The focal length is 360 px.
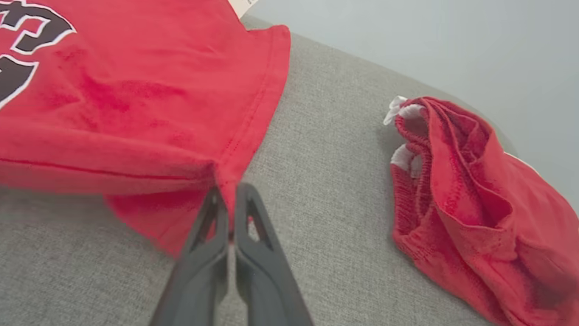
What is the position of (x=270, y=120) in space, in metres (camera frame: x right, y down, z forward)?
(-0.014, -0.028, 0.245)

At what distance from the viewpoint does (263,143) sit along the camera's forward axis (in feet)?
0.770

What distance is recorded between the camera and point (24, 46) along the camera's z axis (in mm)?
203

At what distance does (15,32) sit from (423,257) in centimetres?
27.5

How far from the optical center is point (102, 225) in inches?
6.14

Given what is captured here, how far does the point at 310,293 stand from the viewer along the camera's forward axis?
175 millimetres

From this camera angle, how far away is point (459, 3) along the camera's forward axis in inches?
19.79

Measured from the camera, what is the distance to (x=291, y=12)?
0.530 meters

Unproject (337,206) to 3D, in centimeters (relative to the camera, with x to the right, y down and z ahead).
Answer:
(2.8, 2.6, 22.1)

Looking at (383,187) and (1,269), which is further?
(383,187)

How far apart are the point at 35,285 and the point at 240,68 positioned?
0.197m

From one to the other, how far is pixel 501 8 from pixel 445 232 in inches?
16.76

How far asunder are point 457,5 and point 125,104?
1.510 ft

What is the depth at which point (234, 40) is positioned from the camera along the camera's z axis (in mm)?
303

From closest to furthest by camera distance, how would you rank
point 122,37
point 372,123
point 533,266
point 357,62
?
point 533,266, point 122,37, point 372,123, point 357,62

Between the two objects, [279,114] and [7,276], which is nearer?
[7,276]

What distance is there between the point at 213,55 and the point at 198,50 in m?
0.012

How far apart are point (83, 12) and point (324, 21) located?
0.353 meters

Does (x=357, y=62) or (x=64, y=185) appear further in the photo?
(x=357, y=62)

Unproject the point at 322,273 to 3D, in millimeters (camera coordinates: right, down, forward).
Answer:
(16, 56, 186)

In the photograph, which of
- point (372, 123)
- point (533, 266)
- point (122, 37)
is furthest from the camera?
point (372, 123)

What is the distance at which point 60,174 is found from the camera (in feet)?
0.369

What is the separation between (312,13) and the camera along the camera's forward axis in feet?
1.735
